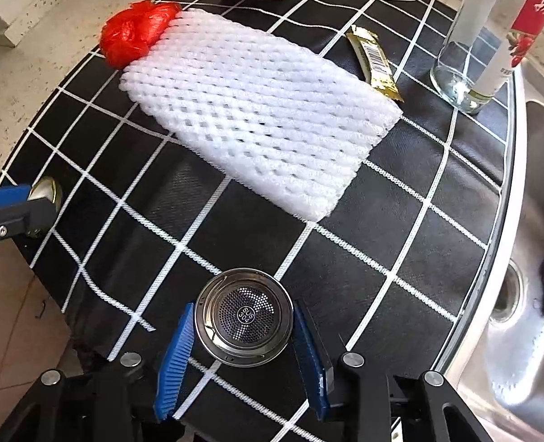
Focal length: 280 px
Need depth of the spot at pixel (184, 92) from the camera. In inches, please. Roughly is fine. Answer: 5
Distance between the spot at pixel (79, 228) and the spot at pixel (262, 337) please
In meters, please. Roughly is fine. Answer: 0.14
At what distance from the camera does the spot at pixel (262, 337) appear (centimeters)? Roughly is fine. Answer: 11
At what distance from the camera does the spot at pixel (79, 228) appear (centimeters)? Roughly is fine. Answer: 15
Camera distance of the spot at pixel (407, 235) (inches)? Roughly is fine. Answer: 6
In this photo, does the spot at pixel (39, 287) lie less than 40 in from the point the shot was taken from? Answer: yes
